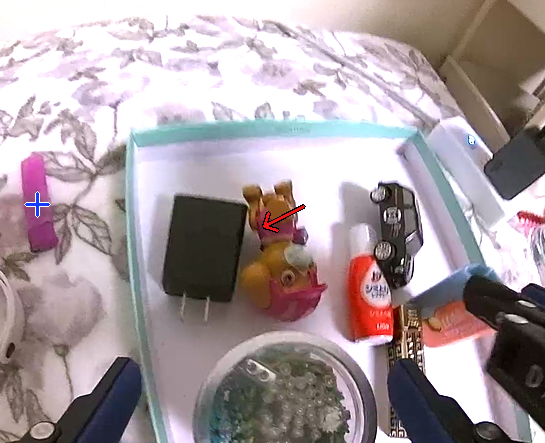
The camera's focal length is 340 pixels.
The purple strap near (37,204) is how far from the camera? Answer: approximately 18.4 centimeters
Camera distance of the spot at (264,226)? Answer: approximately 17.8 centimeters
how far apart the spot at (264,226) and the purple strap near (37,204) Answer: approximately 15.1 centimeters
